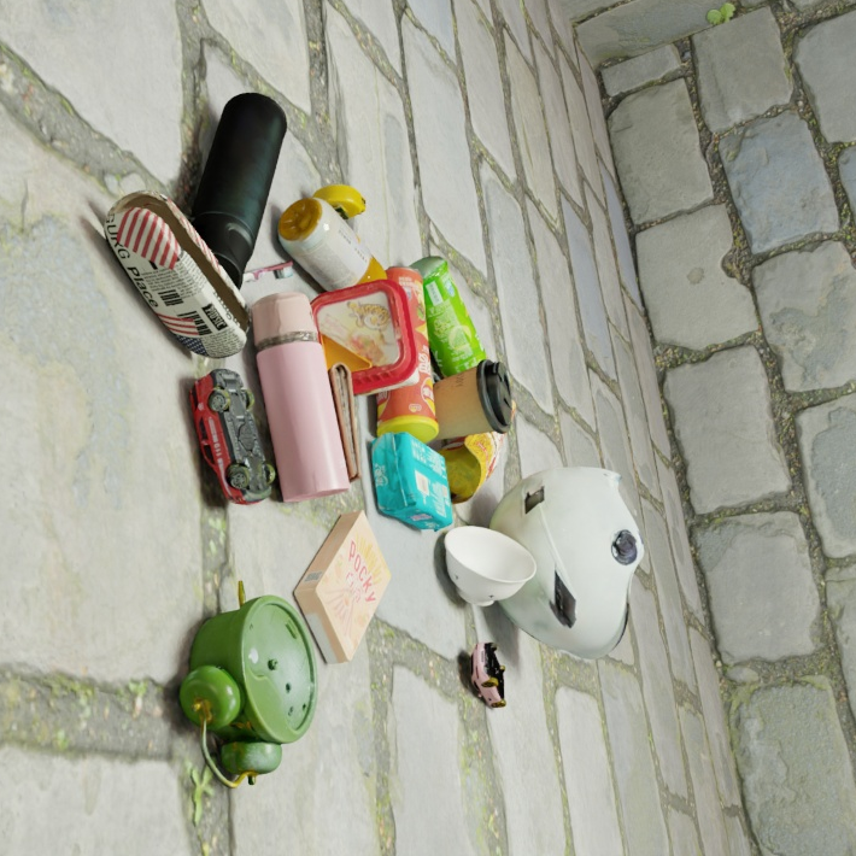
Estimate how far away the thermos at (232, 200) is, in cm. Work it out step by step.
Edge pixels: (266, 96), (221, 266)
Physical size across the view ≈ 16.6 cm
Apparent size = √((266 - 221)² + (266 - 96)²) = 176 px
Focal length ≈ 1110 px
Depth = focal length × physical size / apparent size = 1110 × 16.6 / 176 = 104.7 cm
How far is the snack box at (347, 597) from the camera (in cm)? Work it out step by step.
Edge pixels: (362, 512), (327, 663)
Physical size across the view ≈ 15.5 cm
Apparent size = √((362 - 327)² + (663 - 512)²) = 155 px
Depth = focal length × physical size / apparent size = 1110 × 15.5 / 155 = 111.0 cm
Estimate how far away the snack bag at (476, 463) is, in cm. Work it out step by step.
Edge pixels: (468, 435), (468, 501)
Physical size across the view ≈ 8.7 cm
Apparent size = 501 - 435 = 66 px
Depth = focal length × physical size / apparent size = 1110 × 8.7 / 66 = 146.3 cm
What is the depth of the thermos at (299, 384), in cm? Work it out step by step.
Edge pixels: (278, 292), (317, 498)
Physical size across the view ≈ 20.3 cm
Apparent size = √((317 - 278)² + (498 - 292)²) = 210 px
Depth = focal length × physical size / apparent size = 1110 × 20.3 / 210 = 107.3 cm
